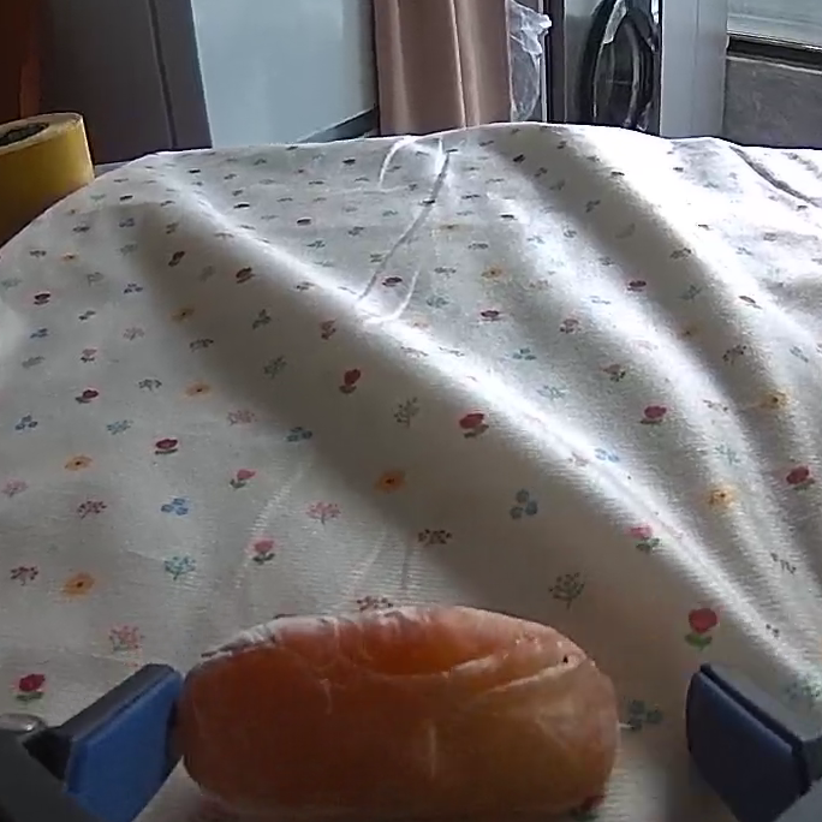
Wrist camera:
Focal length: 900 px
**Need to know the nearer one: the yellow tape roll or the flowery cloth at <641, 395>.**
flowery cloth

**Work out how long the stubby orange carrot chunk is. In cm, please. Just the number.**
6.8

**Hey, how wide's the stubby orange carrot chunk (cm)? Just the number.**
3.2

